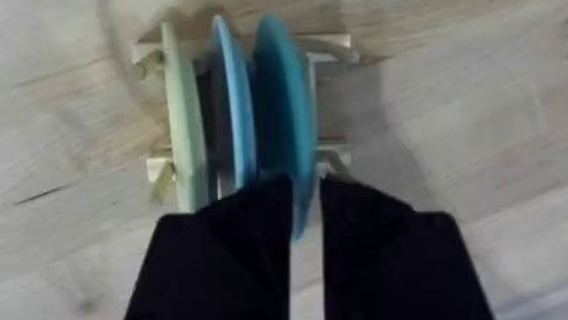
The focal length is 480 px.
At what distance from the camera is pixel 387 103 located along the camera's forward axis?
315mm

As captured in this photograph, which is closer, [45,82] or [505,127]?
[45,82]

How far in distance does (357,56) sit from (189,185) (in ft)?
0.493

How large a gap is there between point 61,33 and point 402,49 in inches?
8.04

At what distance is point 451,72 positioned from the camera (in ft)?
1.025

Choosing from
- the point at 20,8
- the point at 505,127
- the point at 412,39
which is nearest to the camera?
the point at 20,8

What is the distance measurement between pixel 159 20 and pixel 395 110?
15.8 cm

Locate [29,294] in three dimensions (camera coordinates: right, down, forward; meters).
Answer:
(-0.169, 0.089, 0.329)

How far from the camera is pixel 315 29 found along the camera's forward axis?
0.967 ft

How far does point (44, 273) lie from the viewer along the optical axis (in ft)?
1.067

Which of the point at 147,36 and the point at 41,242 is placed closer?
the point at 147,36

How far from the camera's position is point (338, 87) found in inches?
12.12

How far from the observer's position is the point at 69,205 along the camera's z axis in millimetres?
313

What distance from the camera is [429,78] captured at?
31.2cm

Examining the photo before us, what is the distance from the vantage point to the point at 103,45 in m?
0.285

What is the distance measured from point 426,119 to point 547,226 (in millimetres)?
134

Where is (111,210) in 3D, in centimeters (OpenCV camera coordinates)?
(-11.1, 3.3, 31.7)

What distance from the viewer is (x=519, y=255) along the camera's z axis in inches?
14.31

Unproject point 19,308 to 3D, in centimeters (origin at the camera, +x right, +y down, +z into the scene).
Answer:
(-17.7, 9.9, 33.1)

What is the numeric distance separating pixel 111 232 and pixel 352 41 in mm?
198

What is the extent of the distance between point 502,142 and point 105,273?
287 millimetres

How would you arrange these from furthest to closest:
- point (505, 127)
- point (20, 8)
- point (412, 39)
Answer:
point (505, 127)
point (412, 39)
point (20, 8)

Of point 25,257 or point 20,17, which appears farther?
point 25,257
